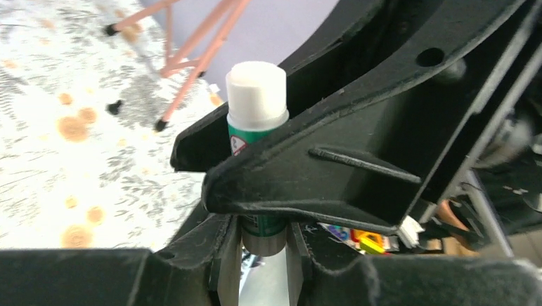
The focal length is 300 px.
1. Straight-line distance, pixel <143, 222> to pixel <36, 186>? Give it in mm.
155 mm.
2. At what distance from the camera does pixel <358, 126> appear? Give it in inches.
4 in.
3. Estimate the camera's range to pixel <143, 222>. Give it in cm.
49 cm.
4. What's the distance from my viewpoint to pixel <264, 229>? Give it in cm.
11 cm.
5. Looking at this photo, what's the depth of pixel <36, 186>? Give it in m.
0.40 m.
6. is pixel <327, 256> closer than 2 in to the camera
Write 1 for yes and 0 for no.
0
